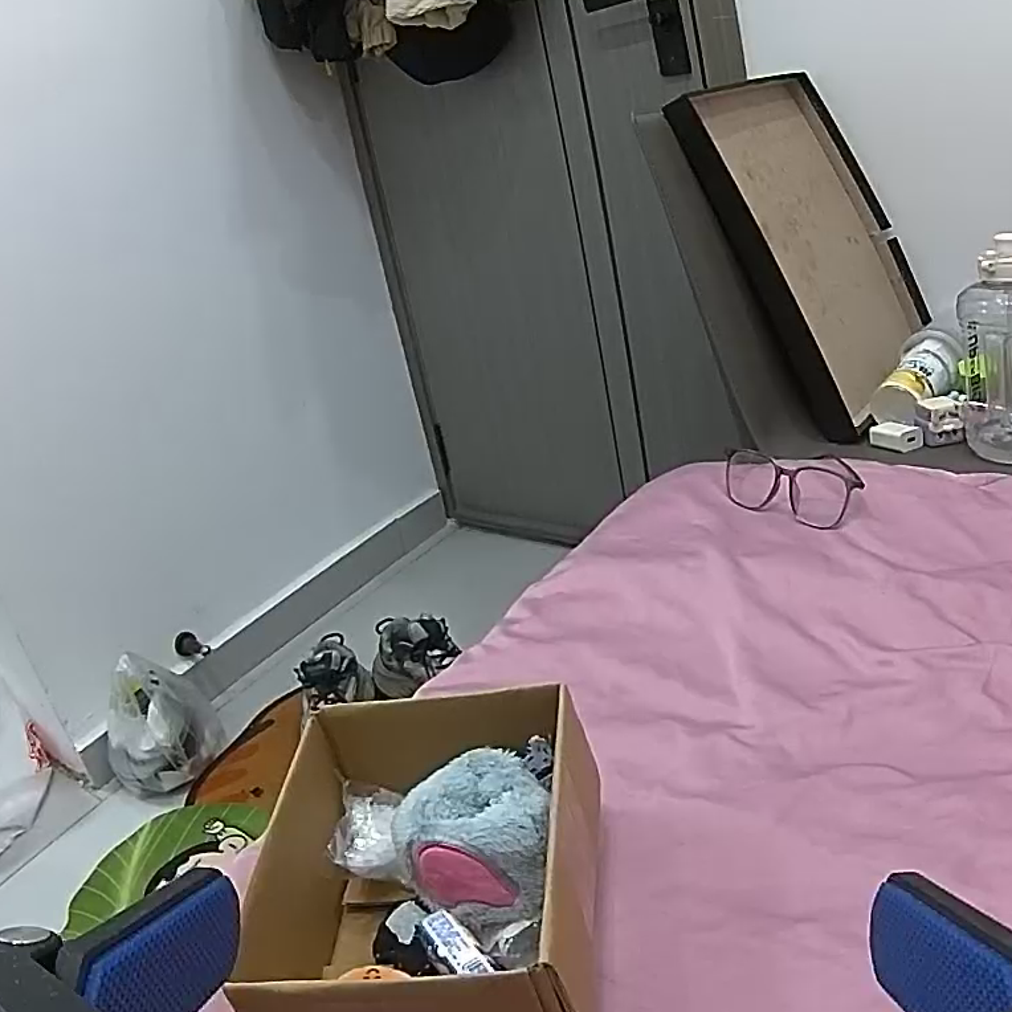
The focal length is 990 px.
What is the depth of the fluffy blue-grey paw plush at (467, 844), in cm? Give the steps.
Real size ≈ 7.4 cm
Opposite edges: (398, 844), (547, 844)
Size in pixels = 547 − 398 = 149 px
Depth = focal length × real size ÷ size in pixels = 990 × 7.4 ÷ 149 = 49.2 cm
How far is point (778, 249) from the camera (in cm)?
97.0
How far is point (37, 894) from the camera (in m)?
1.29
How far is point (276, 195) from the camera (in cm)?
153.6
